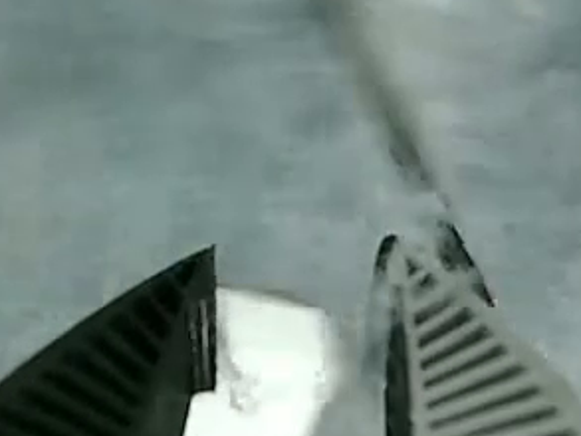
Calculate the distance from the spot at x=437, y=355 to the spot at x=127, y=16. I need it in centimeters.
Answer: They're about 8.7 cm apart.
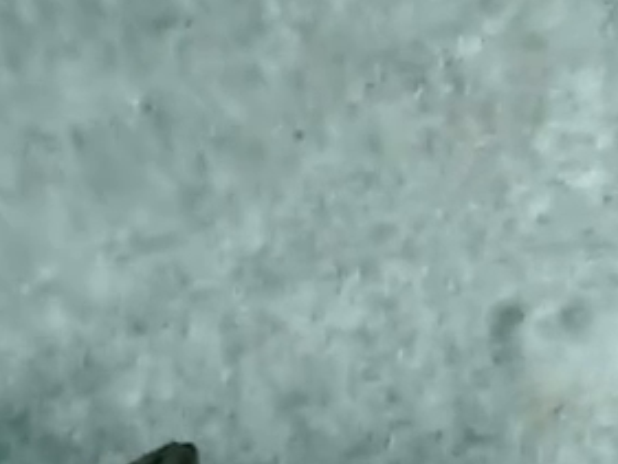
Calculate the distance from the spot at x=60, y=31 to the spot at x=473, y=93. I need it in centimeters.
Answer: They're about 6.2 cm apart.
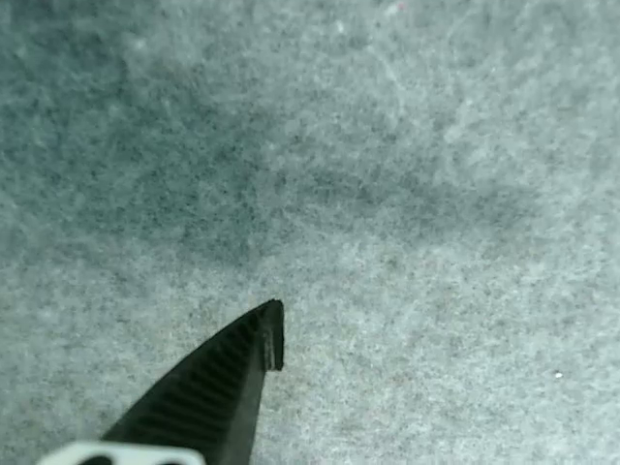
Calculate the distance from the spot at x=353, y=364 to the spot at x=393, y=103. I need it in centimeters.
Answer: They're about 8.4 cm apart.
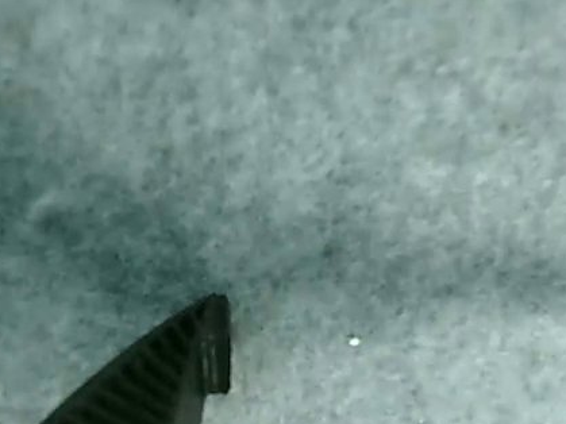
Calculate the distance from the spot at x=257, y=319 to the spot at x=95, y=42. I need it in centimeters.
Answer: They're about 6.0 cm apart.
